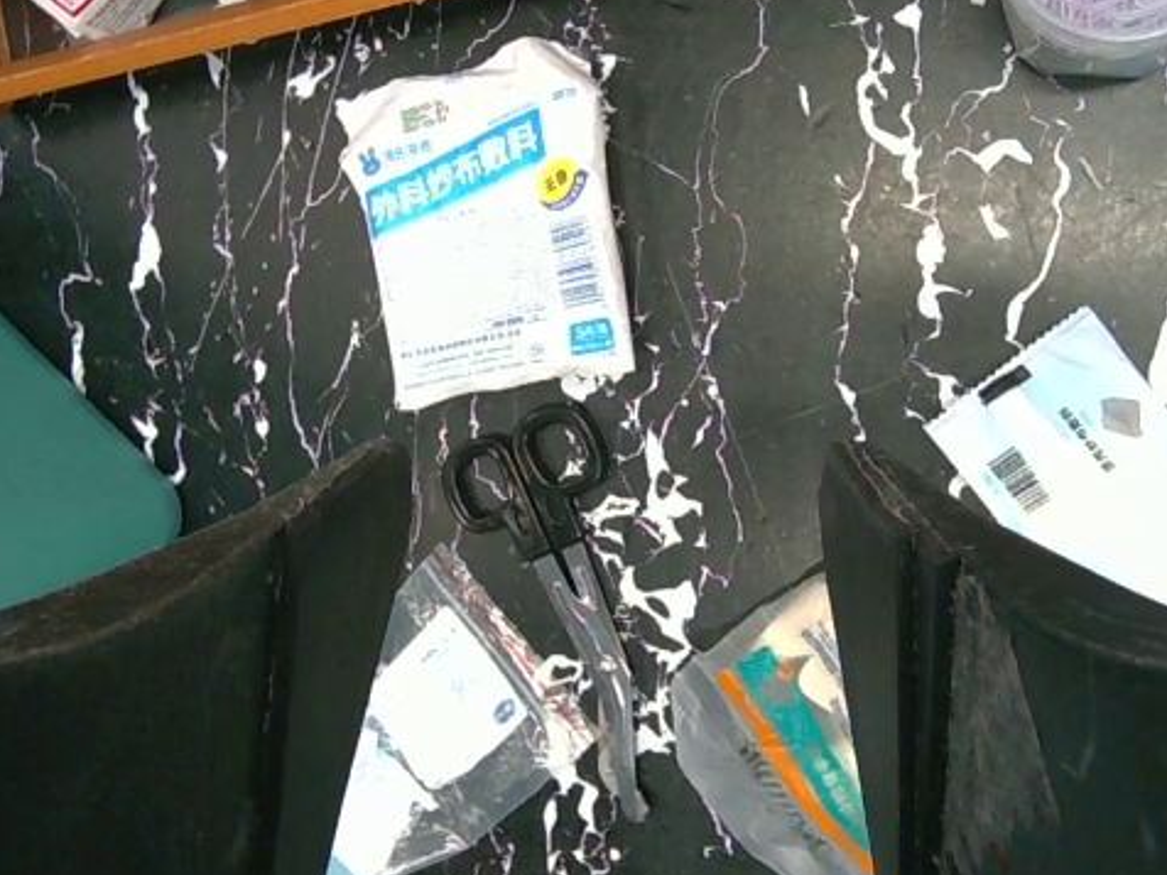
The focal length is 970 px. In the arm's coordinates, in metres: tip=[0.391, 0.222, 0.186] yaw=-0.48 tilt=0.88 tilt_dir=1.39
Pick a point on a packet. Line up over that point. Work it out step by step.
Packet: pixel (476, 167)
Spot straight below the gripper: (806, 378)
Offset right in the picture: about -0.106 m
Offset up in the picture: about 0.069 m
Picture right, in the arm's axes = (cos(yaw), sin(yaw)) = (cos(-0.48), sin(-0.48)) = (0.887, -0.462)
Picture up, in the arm's axes = (-sin(yaw), cos(yaw)) = (0.462, 0.887)
Move = offset right * picture right + offset up * picture up = -0.106 * (0.887, -0.462) + 0.069 * (0.462, 0.887) = (-0.062, 0.110) m
Goal = tip + move = (0.391, 0.222) + (-0.062, 0.110) = (0.329, 0.332) m
Distance to move = sqrt((-0.062)^2 + 0.110^2) = 0.126 m
Lined up before the move (within 0.02 m)? 0.126 >= 0.02, so no
